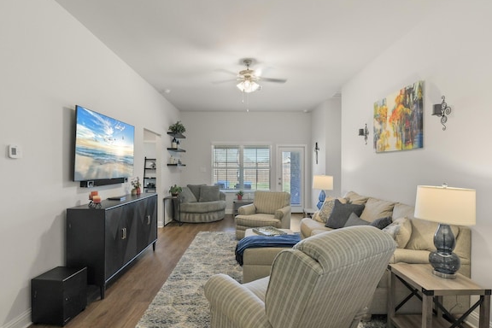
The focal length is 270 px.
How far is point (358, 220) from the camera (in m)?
3.495
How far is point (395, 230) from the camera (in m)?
2.498
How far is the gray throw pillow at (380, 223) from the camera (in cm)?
287.1
